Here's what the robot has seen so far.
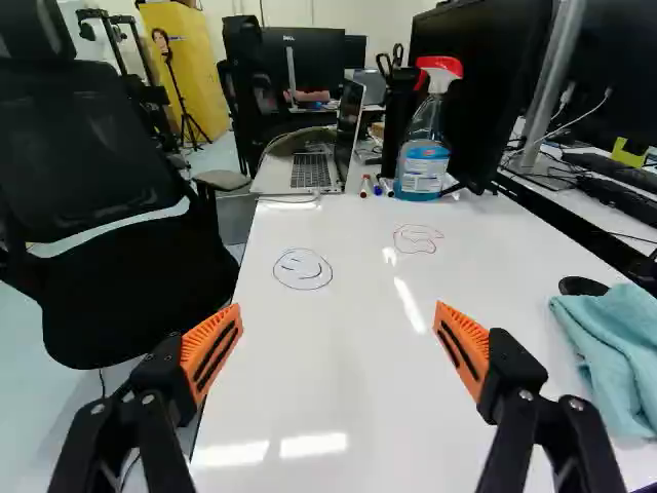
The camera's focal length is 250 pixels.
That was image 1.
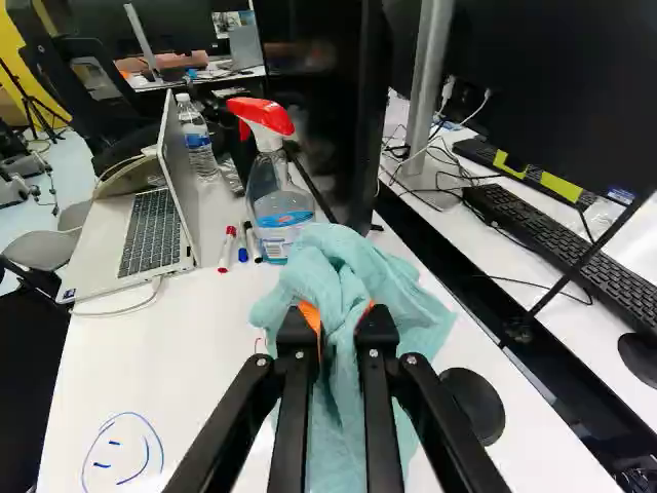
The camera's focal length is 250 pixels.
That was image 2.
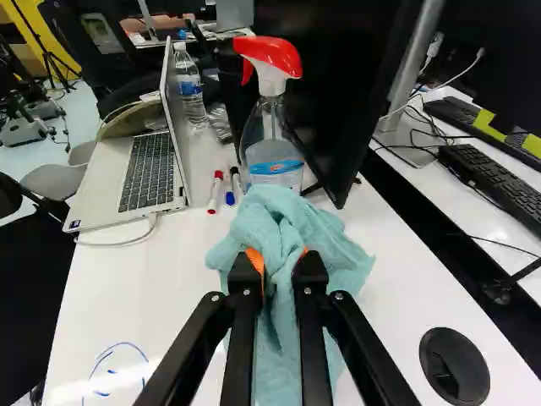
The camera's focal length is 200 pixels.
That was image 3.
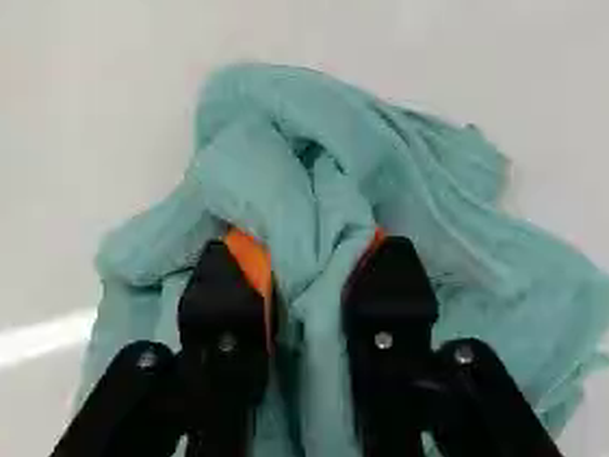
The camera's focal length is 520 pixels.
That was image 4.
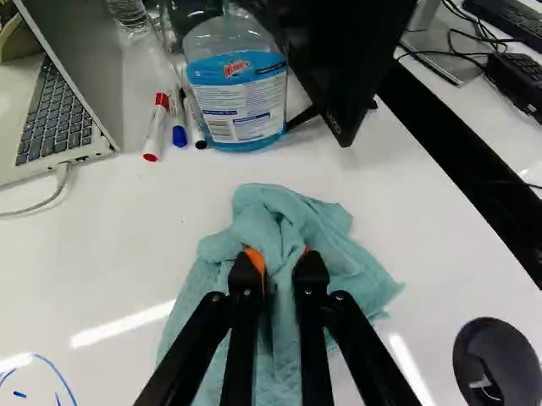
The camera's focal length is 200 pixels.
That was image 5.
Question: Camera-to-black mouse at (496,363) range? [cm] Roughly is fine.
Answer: 18 cm

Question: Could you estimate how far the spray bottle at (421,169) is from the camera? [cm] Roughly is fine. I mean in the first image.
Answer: 53 cm

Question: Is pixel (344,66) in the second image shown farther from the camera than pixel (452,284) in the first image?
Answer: No

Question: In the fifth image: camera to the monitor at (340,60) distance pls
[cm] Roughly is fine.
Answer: 18 cm

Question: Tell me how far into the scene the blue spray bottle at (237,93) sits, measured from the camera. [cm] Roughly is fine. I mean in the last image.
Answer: 20 cm

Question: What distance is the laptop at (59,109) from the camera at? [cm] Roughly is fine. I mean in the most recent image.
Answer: 30 cm

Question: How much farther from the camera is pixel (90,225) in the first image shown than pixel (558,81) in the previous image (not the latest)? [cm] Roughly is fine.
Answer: 42 cm

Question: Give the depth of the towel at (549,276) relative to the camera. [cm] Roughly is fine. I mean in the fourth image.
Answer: 20 cm

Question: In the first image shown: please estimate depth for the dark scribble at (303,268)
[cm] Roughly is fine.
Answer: 38 cm

